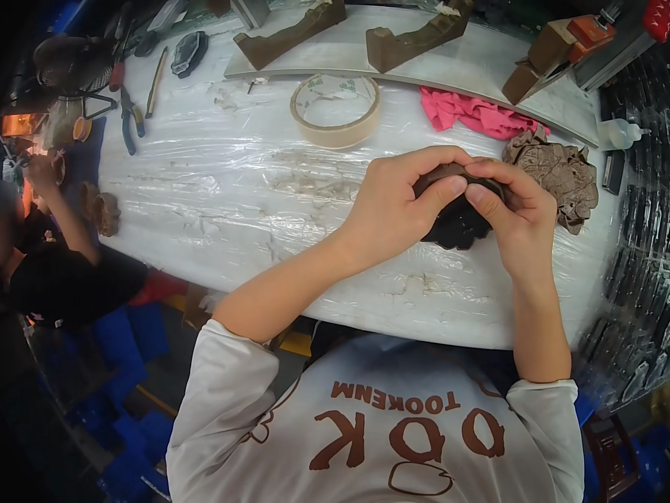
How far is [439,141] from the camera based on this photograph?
9.12 inches

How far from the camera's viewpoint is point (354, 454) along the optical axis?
0.621 feet

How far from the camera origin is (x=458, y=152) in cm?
17.5

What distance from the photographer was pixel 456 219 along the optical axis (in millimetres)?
215

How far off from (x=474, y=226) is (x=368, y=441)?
9.31 inches

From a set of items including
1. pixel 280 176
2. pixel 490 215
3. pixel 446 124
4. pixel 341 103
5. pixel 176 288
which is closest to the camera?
pixel 490 215

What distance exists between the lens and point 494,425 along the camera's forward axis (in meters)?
0.20

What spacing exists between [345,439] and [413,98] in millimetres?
356

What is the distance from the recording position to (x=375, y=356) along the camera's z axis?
0.35 meters

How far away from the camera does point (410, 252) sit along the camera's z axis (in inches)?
10.63

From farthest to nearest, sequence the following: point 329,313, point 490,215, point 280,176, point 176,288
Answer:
point 176,288 → point 329,313 → point 280,176 → point 490,215

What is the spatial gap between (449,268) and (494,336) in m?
0.12

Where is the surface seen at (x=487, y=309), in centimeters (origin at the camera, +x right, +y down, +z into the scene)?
(18.2, 7.1, 26.5)

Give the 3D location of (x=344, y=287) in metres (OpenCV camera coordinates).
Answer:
(0.011, 0.042, 0.297)

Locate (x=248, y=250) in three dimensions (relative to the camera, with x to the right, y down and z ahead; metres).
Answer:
(-0.109, -0.001, 0.310)

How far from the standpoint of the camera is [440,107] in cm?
21.1

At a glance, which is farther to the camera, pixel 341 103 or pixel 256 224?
pixel 256 224

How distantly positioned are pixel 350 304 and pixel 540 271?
8.26 inches

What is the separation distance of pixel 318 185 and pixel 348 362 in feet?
0.76

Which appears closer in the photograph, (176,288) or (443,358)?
(443,358)

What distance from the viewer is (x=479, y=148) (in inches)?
8.86

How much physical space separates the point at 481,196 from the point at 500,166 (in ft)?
0.10

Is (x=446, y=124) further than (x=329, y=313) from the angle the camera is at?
No
